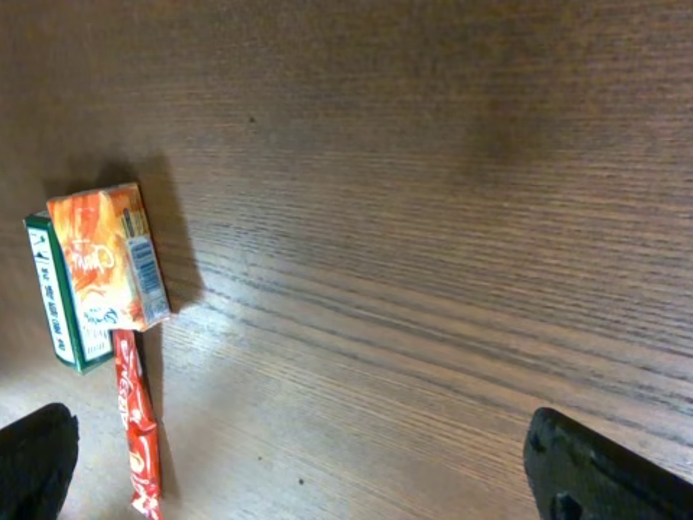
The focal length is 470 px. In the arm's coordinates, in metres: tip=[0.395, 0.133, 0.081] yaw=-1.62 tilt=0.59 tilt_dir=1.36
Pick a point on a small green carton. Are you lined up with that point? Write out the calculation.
Small green carton: pixel (83, 347)
Where the gripper would land: (441, 288)
Error right in the image ~ -0.203 m
Error up in the image ~ -0.080 m
Image right, in the arm's axes = (cos(yaw), sin(yaw)) = (cos(-1.62), sin(-1.62)) = (-0.049, -0.999)
Image up, in the arm's axes = (-sin(yaw), cos(yaw)) = (0.999, -0.049)
Move = error right * image right + error up * image up = -0.203 * (-0.049, -0.999) + (-0.080) * (0.999, -0.049) = (-0.070, 0.207) m
New position = tip + move = (0.395, 0.133) + (-0.070, 0.207) = (0.325, 0.340) m
Distance to move = sqrt((-0.070)**2 + 0.207**2) = 0.219 m
Lined up (within 0.02 m)? 0.219 >= 0.02, so no
